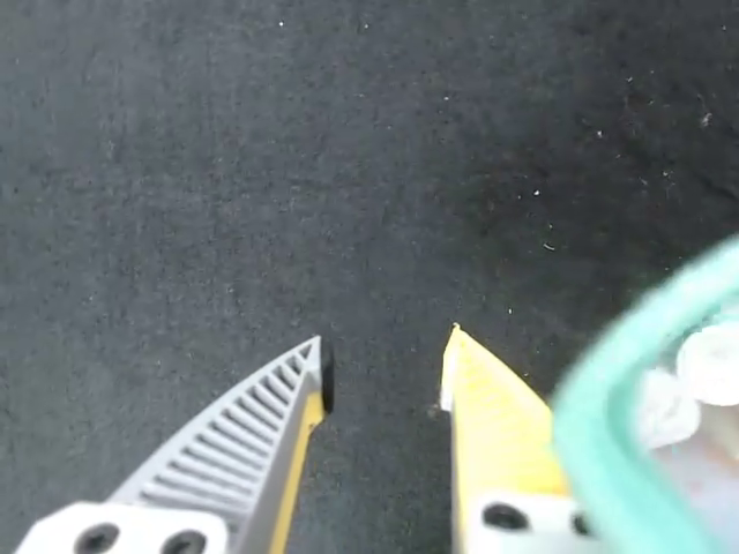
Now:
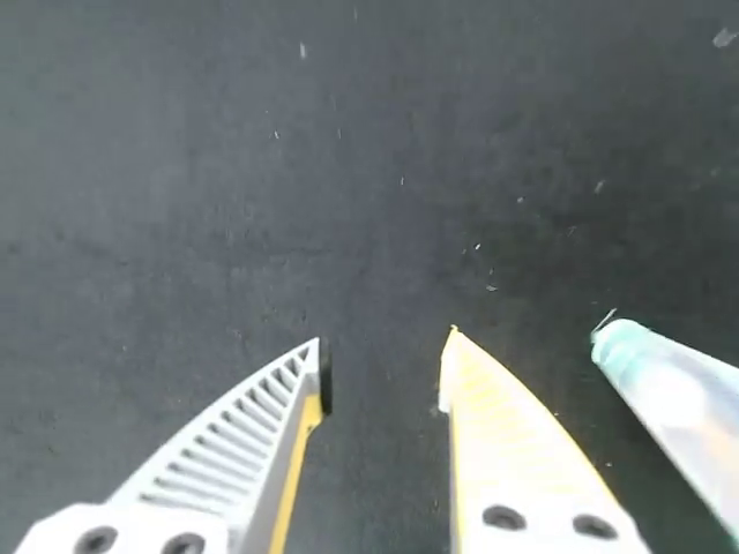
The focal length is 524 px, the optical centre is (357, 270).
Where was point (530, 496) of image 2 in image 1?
on the gripper
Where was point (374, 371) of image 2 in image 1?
[394, 338]
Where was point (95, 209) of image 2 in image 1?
[39, 118]
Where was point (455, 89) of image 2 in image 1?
out of view
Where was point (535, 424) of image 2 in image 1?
on the gripper
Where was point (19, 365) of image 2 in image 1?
out of view
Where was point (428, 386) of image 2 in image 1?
hidden
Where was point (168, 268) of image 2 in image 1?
[137, 200]
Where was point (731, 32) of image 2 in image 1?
out of view
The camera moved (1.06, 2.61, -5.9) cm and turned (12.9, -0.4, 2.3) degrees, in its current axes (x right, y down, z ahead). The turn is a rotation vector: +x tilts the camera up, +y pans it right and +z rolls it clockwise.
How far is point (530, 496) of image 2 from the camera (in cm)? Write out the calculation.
Same point in image 1: it moves with the camera, so can't triangulate
Depth ≈ 7.8 cm
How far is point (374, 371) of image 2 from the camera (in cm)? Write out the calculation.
Same point in image 1: (394, 338)
Lens distortion: small
Corrected for the turn = (394, 338) rotated by (-12.9, 0.4, -2.3) degrees = (405, 462)
Disparity in y = 462 - 371 = 91 px
Pixels from centre = 462 - 270 = 192 px
Depth = (focal length * move down - pixels from centre * move ahead) / disparity = (524 * 2.61 - 192 * (-5.9)) / 91 = (1367.64 - (-1132.8)) / 91 = 2500.44 / 91 = 27.5 cm
